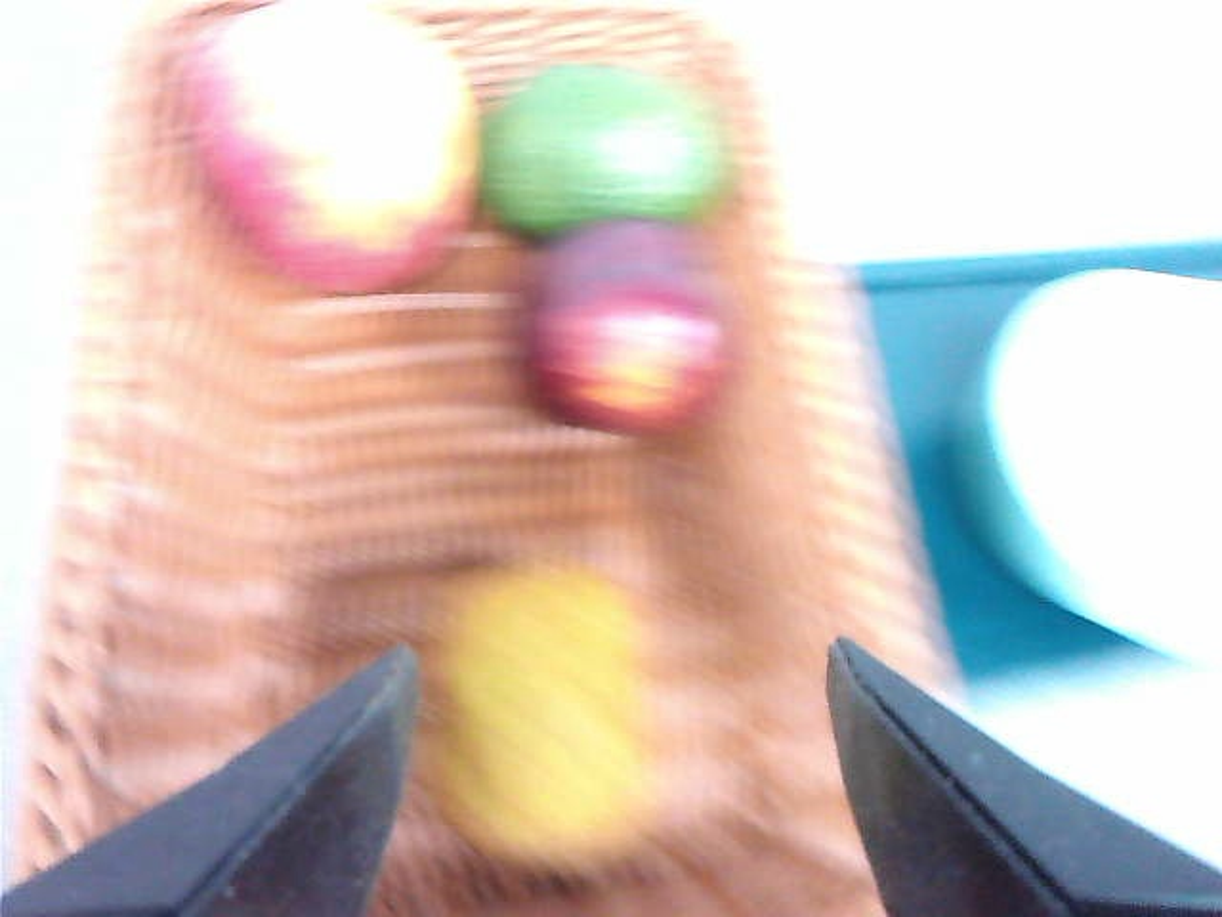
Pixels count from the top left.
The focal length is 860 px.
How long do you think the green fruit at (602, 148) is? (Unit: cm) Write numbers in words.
Seven centimetres
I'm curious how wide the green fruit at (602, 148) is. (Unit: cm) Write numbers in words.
Five centimetres
